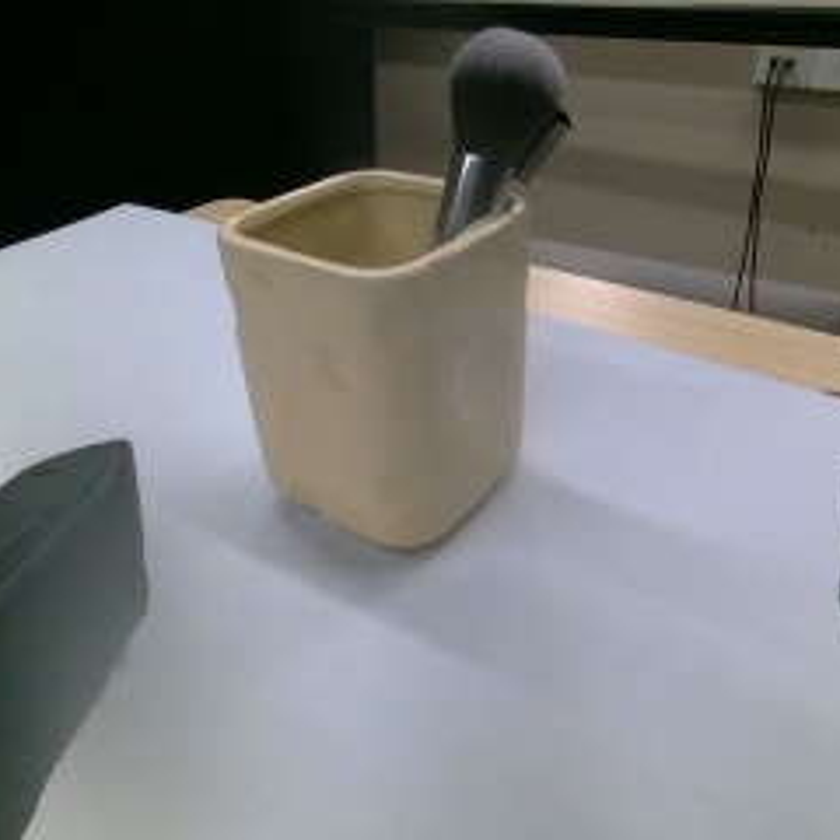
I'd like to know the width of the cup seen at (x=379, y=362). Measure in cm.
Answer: 9.6
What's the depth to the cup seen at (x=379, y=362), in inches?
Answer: 8.8
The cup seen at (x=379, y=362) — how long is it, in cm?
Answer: 13.5
